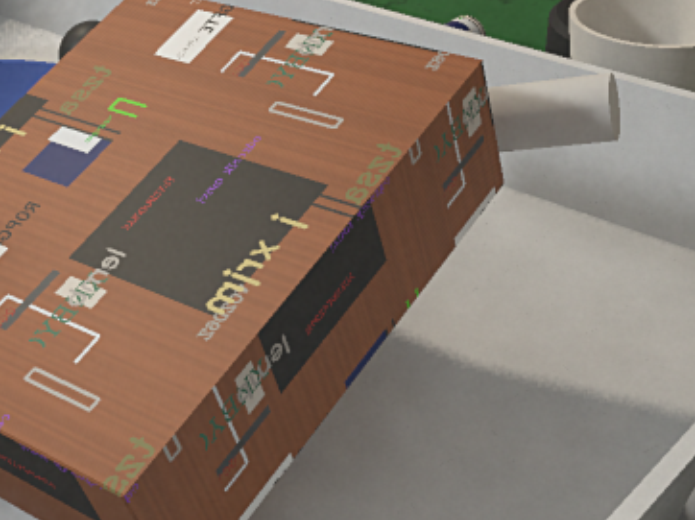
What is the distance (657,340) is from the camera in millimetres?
574

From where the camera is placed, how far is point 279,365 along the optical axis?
425mm

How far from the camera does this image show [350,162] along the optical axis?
0.46 m

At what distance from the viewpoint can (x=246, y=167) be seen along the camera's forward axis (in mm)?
465

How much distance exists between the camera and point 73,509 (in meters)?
0.42

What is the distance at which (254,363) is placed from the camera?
413 millimetres

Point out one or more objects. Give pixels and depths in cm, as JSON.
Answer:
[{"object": "box", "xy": [164, 269], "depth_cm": 43.8}]

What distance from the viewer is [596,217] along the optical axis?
2.163ft

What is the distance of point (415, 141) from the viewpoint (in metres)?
0.46
